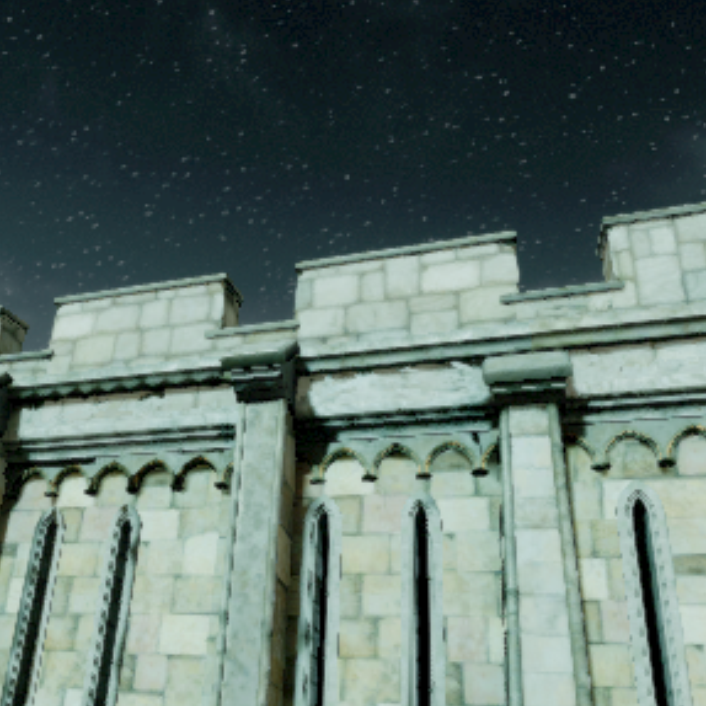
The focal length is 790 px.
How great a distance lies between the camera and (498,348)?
8.25m

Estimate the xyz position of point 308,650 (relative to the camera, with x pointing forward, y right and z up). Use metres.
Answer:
(7.22, -0.42, -2.85)

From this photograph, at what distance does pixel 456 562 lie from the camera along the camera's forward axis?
24.5 ft

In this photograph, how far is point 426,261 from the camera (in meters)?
9.12

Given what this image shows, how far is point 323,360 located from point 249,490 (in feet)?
5.62

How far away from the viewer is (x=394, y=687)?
6908mm

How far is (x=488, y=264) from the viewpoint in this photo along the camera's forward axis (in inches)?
351

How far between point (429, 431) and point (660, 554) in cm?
233

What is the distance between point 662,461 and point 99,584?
5.66 meters

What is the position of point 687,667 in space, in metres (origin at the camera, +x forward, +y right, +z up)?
(6.62, 2.67, -2.60)

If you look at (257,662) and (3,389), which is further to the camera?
(3,389)

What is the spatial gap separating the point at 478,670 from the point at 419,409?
256 cm

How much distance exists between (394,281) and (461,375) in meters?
1.43

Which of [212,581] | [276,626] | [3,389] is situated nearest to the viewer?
[276,626]

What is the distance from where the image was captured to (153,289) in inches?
381

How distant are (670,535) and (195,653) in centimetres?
448

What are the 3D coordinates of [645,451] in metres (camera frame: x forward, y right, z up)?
(7.73, 2.63, -0.97)

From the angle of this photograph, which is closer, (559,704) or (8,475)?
(559,704)

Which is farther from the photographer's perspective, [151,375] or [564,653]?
[151,375]

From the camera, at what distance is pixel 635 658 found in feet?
22.0

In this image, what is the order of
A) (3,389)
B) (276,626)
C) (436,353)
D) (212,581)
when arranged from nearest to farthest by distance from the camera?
(276,626), (212,581), (436,353), (3,389)

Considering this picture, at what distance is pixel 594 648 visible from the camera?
6841 mm

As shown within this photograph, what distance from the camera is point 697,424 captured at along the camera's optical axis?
25.3 ft
